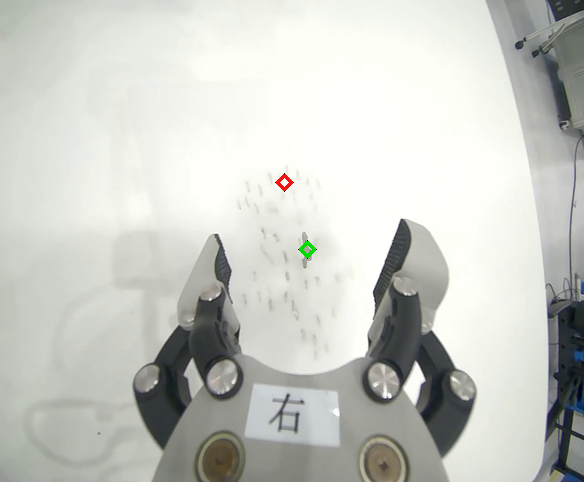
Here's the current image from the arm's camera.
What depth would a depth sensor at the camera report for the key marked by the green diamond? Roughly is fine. Approx. 0.16 m
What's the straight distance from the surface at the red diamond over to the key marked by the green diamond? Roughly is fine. Approx. 0.05 m
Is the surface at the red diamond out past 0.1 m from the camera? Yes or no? Yes
